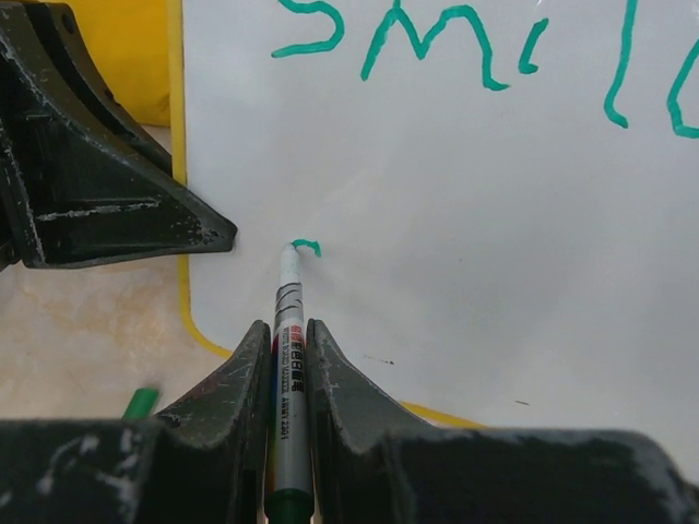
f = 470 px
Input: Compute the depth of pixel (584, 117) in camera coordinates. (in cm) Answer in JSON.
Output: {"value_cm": 15.9}
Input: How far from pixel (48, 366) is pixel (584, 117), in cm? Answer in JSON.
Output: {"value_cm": 30.6}
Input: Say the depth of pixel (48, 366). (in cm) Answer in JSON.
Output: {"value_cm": 27.4}
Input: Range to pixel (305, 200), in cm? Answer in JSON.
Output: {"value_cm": 19.6}
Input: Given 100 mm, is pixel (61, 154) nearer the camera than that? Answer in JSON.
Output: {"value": false}
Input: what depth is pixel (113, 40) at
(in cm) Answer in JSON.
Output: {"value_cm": 30.3}
